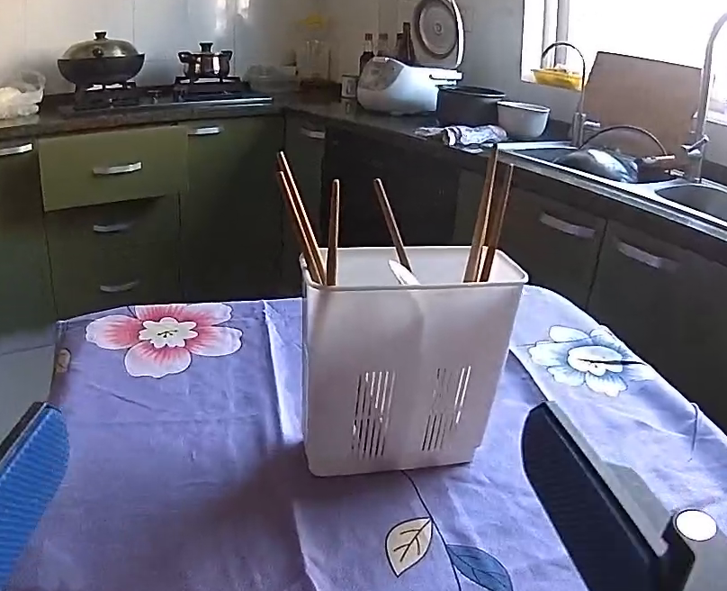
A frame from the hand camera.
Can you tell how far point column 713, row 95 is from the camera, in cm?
Roughly 120.1 cm from the viewpoint.
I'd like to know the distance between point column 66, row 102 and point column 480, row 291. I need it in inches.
Around 77.3 in, point to point.
